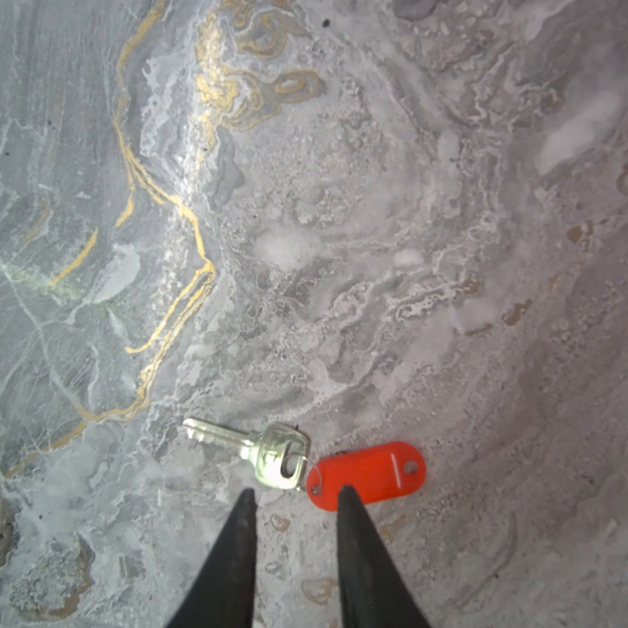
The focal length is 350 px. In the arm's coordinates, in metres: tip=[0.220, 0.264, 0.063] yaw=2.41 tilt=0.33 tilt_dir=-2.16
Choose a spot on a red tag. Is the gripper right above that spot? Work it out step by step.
Red tag: at (370, 472)
Spot straight below the gripper: (298, 417)
Error right in the picture ≈ 0.030 m
Error up in the picture ≈ -0.020 m
Picture right, in the arm's axes = (cos(yaw), sin(yaw)) = (cos(2.41), sin(2.41)) = (-0.744, 0.668)
Picture up, in the arm's axes = (-sin(yaw), cos(yaw)) = (-0.668, -0.744)
Move = error right * picture right + error up * picture up = 0.030 * (-0.744, 0.668) + (-0.020) * (-0.668, -0.744) = (-0.009, 0.035) m
Goal = tip + move = (0.220, 0.264) + (-0.009, 0.035) = (0.211, 0.299) m
Distance to move = sqrt((-0.009)^2 + 0.035^2) = 0.036 m
Lined up (within 0.02 m)? 0.036 >= 0.02, so no
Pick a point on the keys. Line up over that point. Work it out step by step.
Keys: at (264, 454)
Spot straight below the gripper: (298, 417)
Error right in the picture ≈ -0.014 m
Error up in the picture ≈ -0.016 m
Picture right, in the arm's axes = (cos(yaw), sin(yaw)) = (cos(2.41), sin(2.41)) = (-0.744, 0.668)
Picture up, in the arm's axes = (-sin(yaw), cos(yaw)) = (-0.668, -0.744)
Move = error right * picture right + error up * picture up = -0.014 * (-0.744, 0.668) + (-0.016) * (-0.668, -0.744) = (0.021, 0.003) m
Goal = tip + move = (0.220, 0.264) + (0.021, 0.003) = (0.241, 0.267) m
Distance to move = sqrt(0.021^2 + 0.003^2) = 0.021 m
Lined up to begin with (within 0.02 m)? 0.021 >= 0.02, so no
